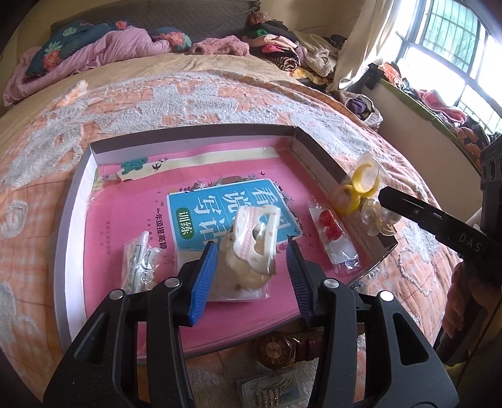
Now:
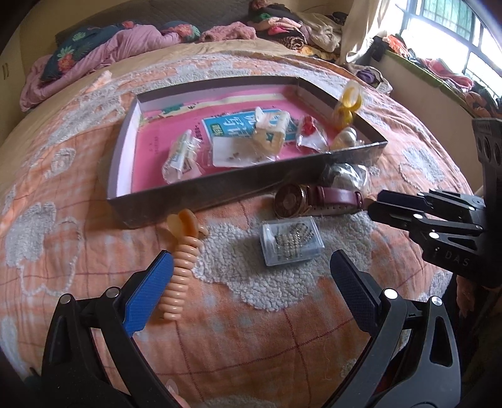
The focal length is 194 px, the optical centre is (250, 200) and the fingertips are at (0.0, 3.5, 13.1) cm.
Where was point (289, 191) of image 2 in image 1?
[274, 341]
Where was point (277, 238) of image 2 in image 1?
[257, 395]
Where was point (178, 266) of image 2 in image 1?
out of view
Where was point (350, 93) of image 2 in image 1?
[363, 171]
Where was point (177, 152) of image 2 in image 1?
[130, 286]
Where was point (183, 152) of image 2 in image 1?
[136, 287]
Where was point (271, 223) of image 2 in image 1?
[251, 380]
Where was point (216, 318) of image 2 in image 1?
out of view
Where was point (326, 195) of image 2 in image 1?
[317, 349]
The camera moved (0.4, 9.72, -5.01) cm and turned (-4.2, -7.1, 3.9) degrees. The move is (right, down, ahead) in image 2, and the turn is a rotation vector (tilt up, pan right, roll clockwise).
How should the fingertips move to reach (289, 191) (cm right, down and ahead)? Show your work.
Match in image 1: (274, 341)
Lens distortion: too large to triangulate
Depth by eye ≈ 16.4 cm
Right of the camera = (x − centre x) × depth ÷ focal length = (289 − 250) × 16.4 ÷ 194 = 3.3 cm
Down from the camera = (y − centre y) × depth ÷ focal length = (191 − 200) × 16.4 ÷ 194 = -0.8 cm
Offset = (right, down, depth) − fingertips = (3.3, -0.8, 16.4) − (0.0, 3.5, 13.1) = (3.3, -4.3, 3.3) cm
Between the fingers? no
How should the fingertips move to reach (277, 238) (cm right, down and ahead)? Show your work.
Match in image 1: (257, 395)
Lens distortion: too large to triangulate
Depth by eye ≈ 13.5 cm
Right of the camera = (x − centre x) × depth ÷ focal length = (277 − 250) × 13.5 ÷ 194 = 1.9 cm
Down from the camera = (y − centre y) × depth ÷ focal length = (238 − 200) × 13.5 ÷ 194 = 2.6 cm
Offset = (right, down, depth) − fingertips = (1.9, 2.6, 13.5) − (0.0, 3.5, 13.1) = (1.9, -0.9, 0.4) cm
Between the fingers? maybe
